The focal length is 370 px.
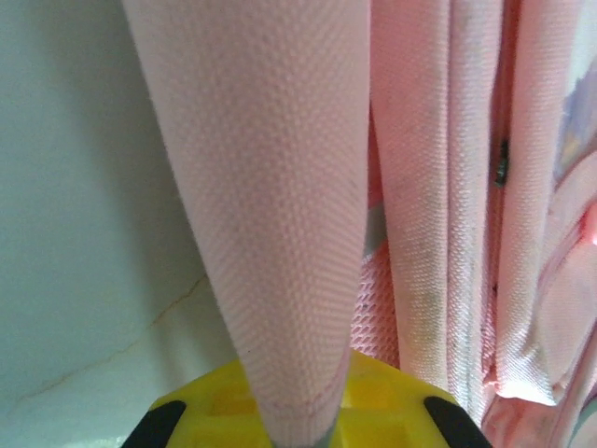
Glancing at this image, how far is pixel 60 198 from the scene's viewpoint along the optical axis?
7.2 centimetres

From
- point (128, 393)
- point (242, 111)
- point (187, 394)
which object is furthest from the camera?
point (128, 393)

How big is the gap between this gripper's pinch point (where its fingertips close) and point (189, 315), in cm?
3.3

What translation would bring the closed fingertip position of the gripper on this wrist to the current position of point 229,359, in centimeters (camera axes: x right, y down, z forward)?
(-2.3, 0.8, 2.0)

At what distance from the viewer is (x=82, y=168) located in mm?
74

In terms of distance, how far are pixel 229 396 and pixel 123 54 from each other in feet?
0.234

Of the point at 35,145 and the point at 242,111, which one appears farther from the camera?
the point at 35,145

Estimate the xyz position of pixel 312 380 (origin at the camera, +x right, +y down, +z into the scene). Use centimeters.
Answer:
(0.2, 2.5, 5.9)

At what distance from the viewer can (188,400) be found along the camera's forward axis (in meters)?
0.064

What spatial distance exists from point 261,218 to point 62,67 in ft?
0.170

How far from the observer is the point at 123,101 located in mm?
77

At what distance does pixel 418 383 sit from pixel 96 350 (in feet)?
0.229

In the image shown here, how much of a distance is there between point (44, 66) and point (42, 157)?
0.054 feet

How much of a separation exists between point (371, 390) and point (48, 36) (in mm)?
90

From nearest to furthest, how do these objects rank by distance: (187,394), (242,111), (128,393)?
(242,111) < (187,394) < (128,393)

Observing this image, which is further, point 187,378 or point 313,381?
point 187,378

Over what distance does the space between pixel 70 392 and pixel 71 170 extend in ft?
0.160

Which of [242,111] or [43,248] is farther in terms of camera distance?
[43,248]

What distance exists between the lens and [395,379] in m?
0.070

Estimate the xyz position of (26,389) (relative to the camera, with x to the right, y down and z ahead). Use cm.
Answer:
(-5.5, 3.4, 7.4)

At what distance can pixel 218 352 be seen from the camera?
11.0 cm

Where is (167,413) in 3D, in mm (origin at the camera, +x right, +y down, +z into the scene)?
(-22, 31, 60)

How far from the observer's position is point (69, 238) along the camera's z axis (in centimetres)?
7.5

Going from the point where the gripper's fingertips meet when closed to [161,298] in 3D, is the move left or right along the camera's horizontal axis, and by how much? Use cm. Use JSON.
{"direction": "left", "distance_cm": 3.6}

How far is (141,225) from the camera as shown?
0.280 feet

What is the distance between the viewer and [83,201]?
7.5cm
